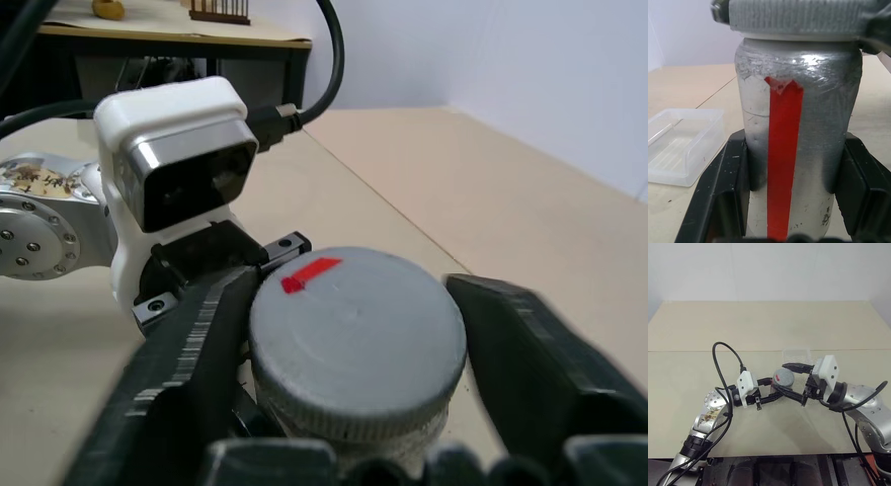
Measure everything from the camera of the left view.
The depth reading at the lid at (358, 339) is 84 millimetres.
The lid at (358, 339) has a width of 45 millimetres.
